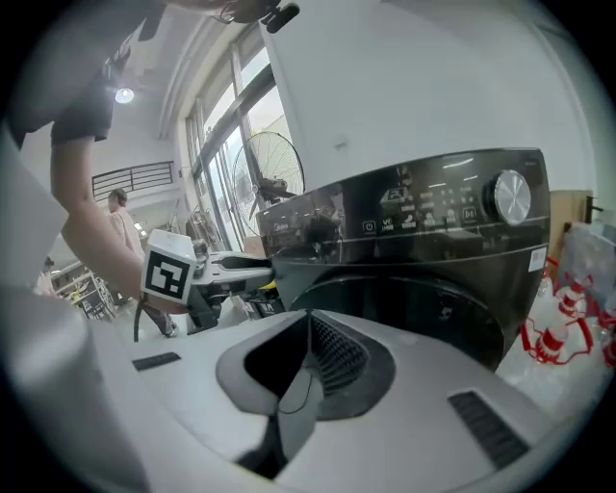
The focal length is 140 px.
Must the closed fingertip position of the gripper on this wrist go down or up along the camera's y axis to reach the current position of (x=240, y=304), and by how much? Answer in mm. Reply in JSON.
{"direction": "down", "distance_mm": 560}

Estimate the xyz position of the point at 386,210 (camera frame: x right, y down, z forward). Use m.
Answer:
(0.103, -0.043, 0.183)

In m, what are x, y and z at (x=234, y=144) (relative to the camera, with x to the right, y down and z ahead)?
(-1.294, -1.645, 2.033)

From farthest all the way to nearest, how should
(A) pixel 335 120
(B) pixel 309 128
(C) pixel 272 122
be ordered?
(C) pixel 272 122, (B) pixel 309 128, (A) pixel 335 120

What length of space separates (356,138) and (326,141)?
0.231 m

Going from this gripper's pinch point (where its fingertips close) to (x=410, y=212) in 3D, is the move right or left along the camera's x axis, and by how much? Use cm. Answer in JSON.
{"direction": "right", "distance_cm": 13.6}

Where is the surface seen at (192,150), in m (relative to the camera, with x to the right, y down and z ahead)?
(-3.365, -2.591, 3.036)

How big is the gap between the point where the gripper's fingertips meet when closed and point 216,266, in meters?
0.150

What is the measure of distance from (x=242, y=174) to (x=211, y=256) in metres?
2.406

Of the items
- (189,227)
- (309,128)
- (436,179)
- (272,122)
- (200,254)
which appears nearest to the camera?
(436,179)

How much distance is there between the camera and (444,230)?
0.147 meters

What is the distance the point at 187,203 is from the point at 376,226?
5.056 metres

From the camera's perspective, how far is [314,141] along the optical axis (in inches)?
39.89

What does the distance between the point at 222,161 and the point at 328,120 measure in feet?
7.836

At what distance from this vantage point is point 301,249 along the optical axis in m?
0.300

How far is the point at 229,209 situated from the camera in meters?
2.584

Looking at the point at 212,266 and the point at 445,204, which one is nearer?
the point at 445,204

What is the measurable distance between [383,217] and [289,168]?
0.964 meters

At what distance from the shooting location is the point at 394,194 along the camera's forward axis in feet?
0.564

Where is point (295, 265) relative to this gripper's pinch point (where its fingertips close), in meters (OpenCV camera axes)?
(-0.027, 0.000, 0.222)

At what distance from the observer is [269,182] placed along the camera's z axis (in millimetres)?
1053

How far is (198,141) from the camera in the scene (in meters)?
2.667

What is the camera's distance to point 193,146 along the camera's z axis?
293.3 centimetres

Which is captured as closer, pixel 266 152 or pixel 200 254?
pixel 200 254

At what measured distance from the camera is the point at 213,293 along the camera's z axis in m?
0.172

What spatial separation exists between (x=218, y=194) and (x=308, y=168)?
260.2 centimetres

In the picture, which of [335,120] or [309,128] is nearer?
[335,120]
